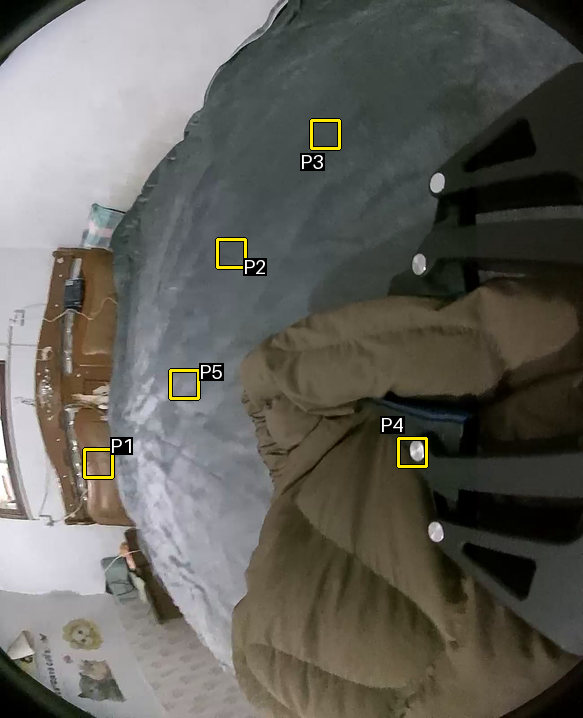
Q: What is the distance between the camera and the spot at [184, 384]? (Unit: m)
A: 0.45 metres
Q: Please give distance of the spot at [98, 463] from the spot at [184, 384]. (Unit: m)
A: 1.39 metres
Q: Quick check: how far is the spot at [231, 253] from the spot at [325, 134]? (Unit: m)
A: 0.18 metres
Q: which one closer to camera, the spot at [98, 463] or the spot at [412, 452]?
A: the spot at [412, 452]
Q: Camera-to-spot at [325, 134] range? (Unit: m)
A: 0.20 metres
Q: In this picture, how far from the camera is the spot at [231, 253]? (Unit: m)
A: 0.32 metres
